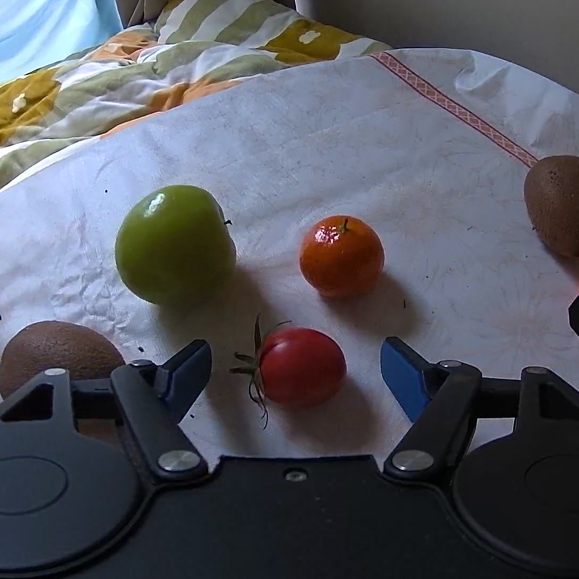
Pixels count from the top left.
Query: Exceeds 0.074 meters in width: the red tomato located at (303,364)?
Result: nope
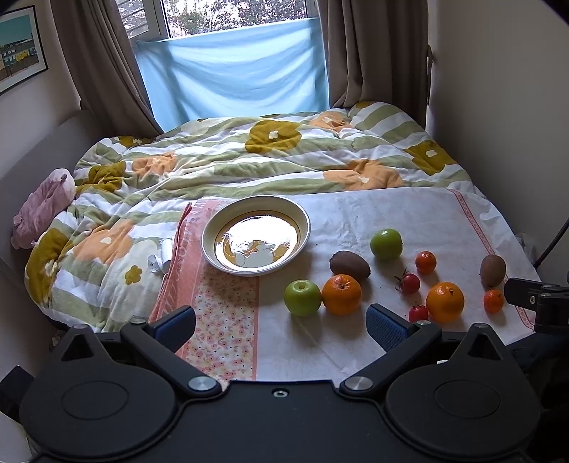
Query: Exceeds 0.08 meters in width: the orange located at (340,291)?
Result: nope
